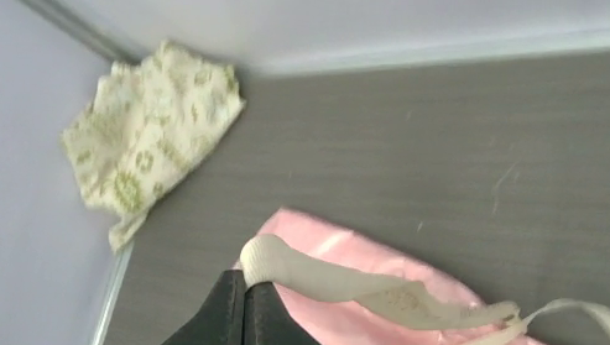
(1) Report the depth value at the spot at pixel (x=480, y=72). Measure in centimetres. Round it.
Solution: Its depth is about 66 centimetres.
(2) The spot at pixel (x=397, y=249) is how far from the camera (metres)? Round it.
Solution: About 0.62 metres from the camera.
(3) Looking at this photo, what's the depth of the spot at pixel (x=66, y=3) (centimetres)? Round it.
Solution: Around 80 centimetres.
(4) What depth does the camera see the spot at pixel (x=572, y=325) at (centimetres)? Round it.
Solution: 51 centimetres or so.
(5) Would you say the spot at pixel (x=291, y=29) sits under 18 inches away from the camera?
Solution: no
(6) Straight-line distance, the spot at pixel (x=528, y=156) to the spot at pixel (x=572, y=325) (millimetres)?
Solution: Somewhere around 179 millimetres.
